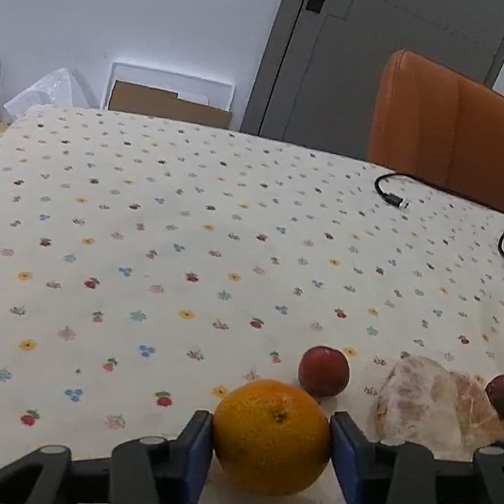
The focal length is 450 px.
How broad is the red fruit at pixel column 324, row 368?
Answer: about 23mm
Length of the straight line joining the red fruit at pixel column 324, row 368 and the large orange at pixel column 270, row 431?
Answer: about 74mm
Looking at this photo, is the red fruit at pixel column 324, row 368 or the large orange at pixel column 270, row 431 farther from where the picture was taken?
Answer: the red fruit
